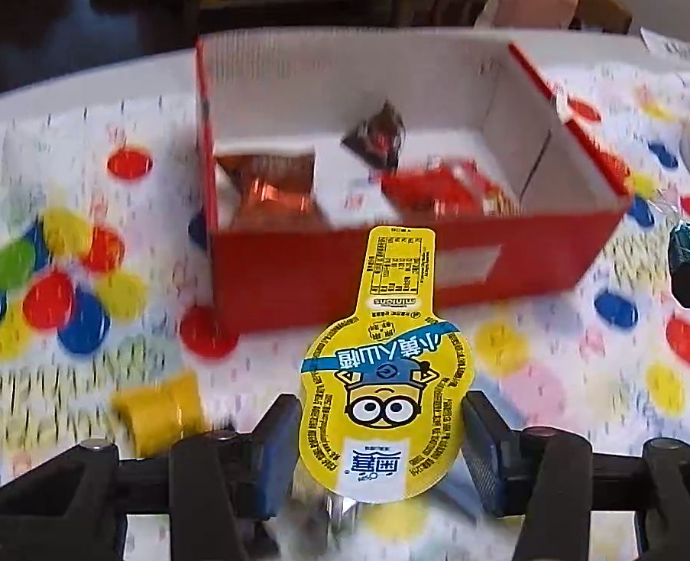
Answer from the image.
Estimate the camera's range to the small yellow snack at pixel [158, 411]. 316 mm
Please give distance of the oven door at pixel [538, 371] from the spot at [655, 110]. No oven door in view
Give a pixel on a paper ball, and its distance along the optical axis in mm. Paper ball not found
